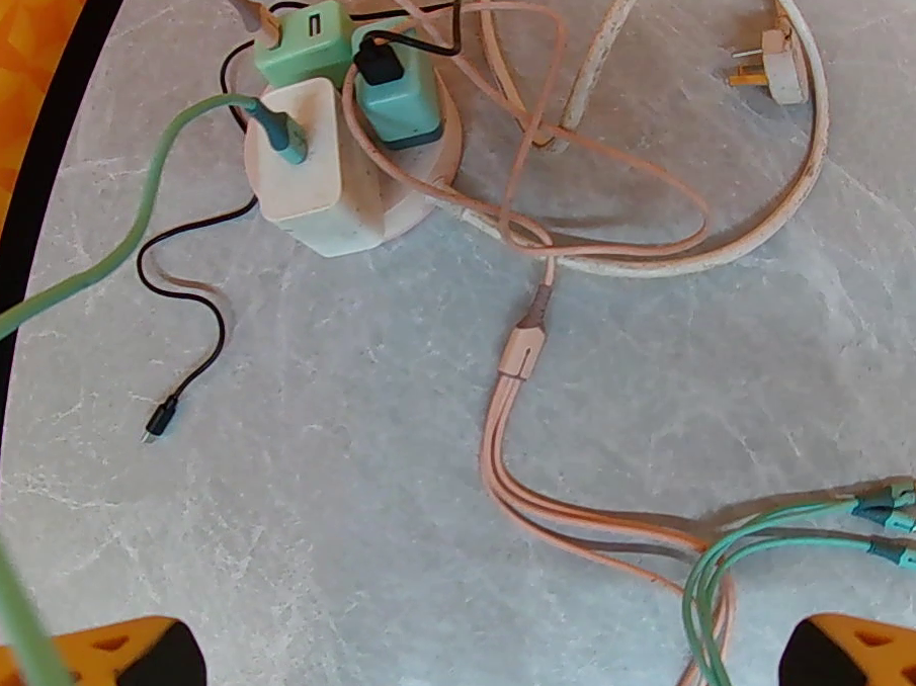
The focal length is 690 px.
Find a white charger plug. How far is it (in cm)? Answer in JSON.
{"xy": [326, 202], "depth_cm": 23.0}
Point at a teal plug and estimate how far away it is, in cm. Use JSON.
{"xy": [398, 98], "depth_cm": 24.5}
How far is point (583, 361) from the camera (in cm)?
28.8
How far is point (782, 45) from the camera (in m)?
0.259
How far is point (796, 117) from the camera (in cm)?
28.7
